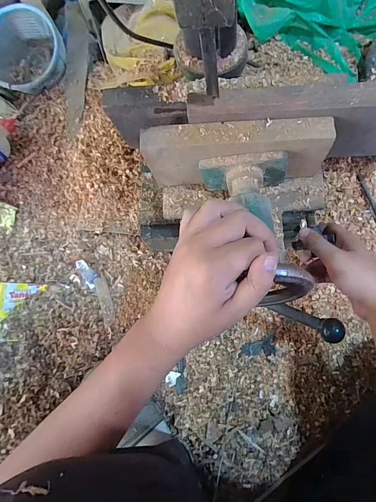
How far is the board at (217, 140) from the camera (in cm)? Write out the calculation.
Edges: (139, 150), (336, 137)
Physical size ≈ 24.0 cm
Size in the image = sqrt((336 - 139)^2 + (150 - 137)^2) = 197 px
Focal length ≈ 300 px
Distance = focal length * physical size / size in the image = 300 * 24.0 / 197 = 36.5 cm
